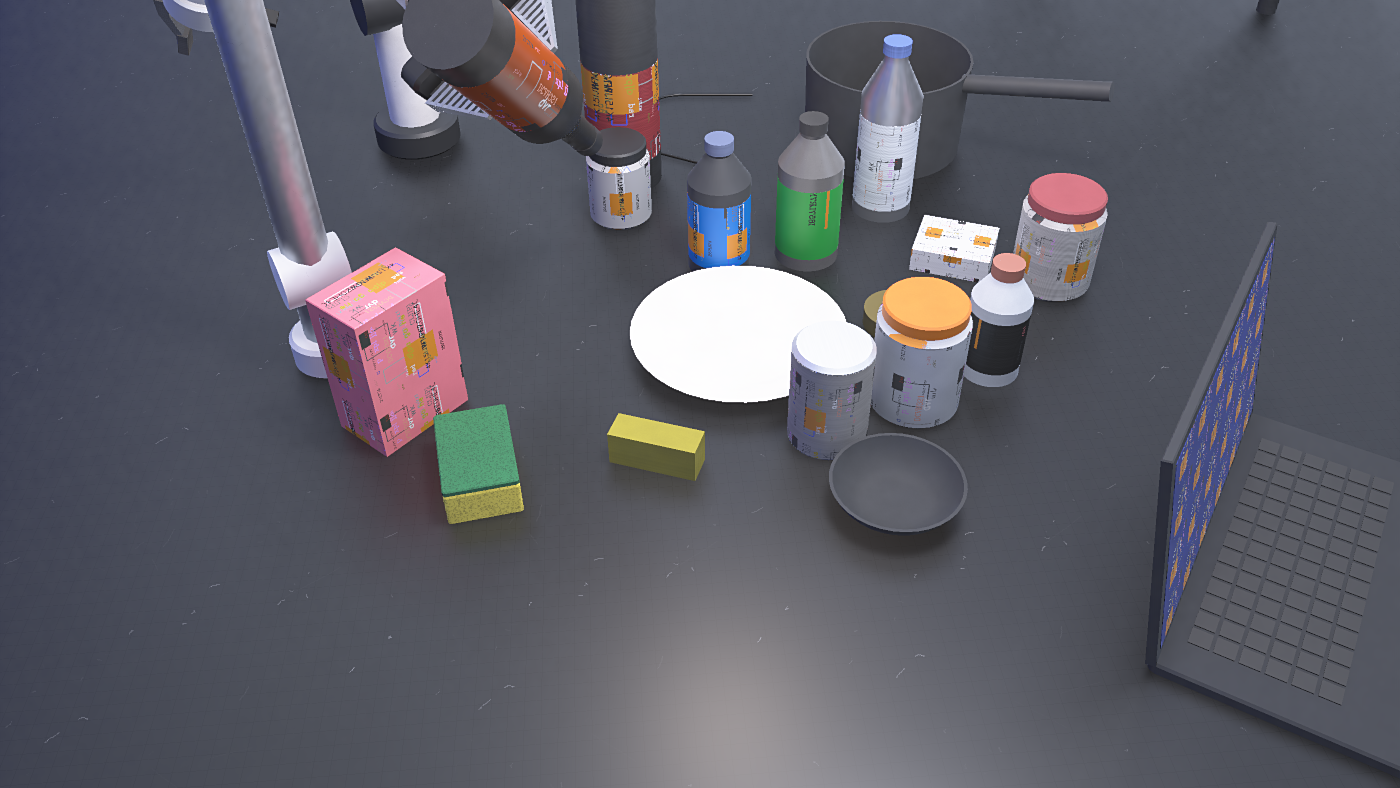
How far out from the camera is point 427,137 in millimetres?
1472

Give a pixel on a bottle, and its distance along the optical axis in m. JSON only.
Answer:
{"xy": [888, 136], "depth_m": 1.302}

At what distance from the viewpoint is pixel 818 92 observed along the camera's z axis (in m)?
1.419

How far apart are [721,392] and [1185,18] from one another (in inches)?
43.37

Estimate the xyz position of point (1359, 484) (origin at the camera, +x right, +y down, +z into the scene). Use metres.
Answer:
(0.576, 0.079, 1.041)

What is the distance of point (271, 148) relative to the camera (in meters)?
1.030

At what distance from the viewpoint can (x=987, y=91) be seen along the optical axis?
1.389 metres

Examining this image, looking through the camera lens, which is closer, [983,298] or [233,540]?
[233,540]

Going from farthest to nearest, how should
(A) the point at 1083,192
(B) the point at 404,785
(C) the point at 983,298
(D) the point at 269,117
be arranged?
(A) the point at 1083,192 → (C) the point at 983,298 → (D) the point at 269,117 → (B) the point at 404,785

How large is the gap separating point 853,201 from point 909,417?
380mm

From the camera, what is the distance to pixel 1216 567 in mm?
972

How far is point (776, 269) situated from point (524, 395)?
32.7cm

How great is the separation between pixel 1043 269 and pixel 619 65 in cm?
50.8

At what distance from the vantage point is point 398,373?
1.060m

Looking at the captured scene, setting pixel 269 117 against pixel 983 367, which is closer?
pixel 269 117

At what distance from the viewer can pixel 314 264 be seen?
110.8cm

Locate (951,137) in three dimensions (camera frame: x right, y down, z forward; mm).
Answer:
(304, -310, 1440)

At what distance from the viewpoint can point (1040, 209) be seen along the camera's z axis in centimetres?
120.1

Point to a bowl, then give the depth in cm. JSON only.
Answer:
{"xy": [898, 483], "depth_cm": 105.8}
